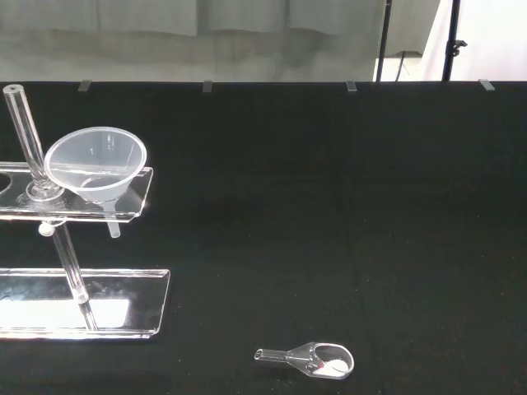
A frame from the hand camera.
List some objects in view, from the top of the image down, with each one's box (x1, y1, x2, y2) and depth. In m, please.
- black tripod stand: [442, 0, 468, 81], 1.244 m
- clear acrylic funnel stand: [0, 85, 170, 340], 0.480 m
- clear plastic funnel: [44, 127, 147, 211], 0.485 m
- clear plastic scoop: [254, 342, 354, 379], 0.541 m

